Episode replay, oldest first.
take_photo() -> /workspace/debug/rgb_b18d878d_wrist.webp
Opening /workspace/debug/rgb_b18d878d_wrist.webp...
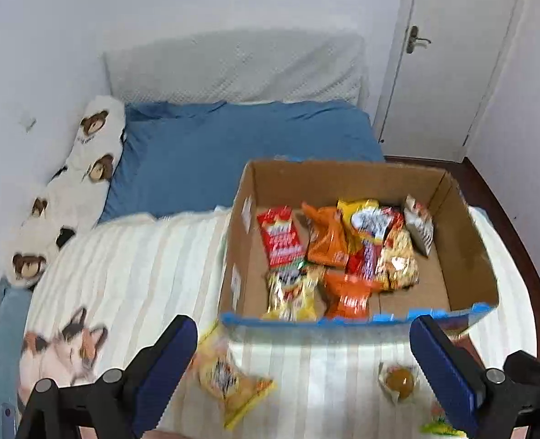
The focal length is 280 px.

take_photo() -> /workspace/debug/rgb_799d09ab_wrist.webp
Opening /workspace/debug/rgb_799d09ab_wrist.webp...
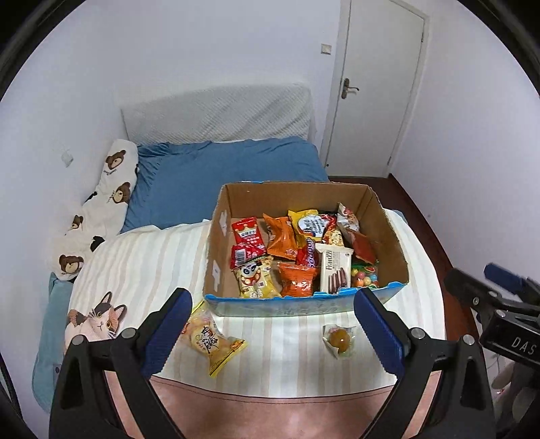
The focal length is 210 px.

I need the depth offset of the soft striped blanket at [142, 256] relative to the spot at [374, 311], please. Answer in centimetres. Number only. 28.1
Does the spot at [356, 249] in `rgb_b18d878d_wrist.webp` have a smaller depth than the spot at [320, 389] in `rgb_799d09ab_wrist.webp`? Nope.
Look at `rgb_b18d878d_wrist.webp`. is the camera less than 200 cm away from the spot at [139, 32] Yep.
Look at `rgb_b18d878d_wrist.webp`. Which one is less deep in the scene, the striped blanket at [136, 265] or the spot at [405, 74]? striped blanket at [136, 265]
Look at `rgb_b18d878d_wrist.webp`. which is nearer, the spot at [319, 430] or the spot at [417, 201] spot at [319, 430]
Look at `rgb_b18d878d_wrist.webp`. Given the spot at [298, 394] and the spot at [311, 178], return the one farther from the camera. spot at [311, 178]
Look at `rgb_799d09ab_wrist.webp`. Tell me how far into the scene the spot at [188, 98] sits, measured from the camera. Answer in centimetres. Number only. 109.9
